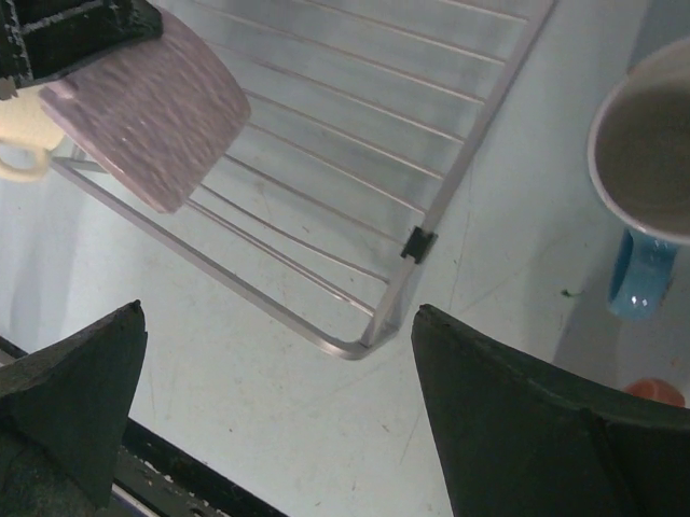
**Question:** If the pale mug located at (11, 123) were pushed to the left in the image, would it end up nearer the photo's centre?
**Answer:** No.

**Question:** Of the gripper's right or left sides in the wrist camera view, which one lacks the pale mug located at (11, 123)?
**Answer:** Right.

